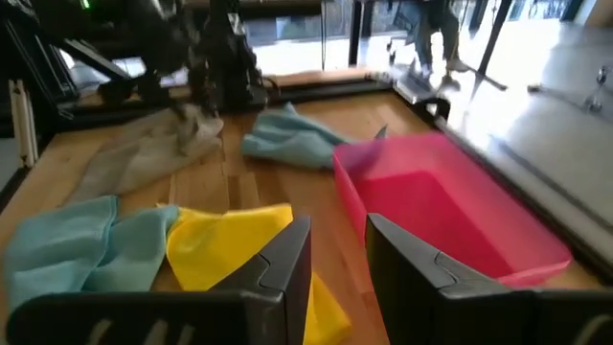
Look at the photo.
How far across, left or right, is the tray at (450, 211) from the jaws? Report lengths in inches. right 7.6 inches
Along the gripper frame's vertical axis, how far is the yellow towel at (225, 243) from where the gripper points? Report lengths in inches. down 5.9 inches
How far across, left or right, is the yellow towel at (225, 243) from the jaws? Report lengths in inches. left 4.3 inches
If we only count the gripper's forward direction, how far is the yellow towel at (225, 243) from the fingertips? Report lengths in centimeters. 21.6 centimeters
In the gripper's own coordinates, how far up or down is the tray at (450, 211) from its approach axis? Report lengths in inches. down 6.1 inches
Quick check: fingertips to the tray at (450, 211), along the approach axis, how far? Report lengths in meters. 0.309 meters
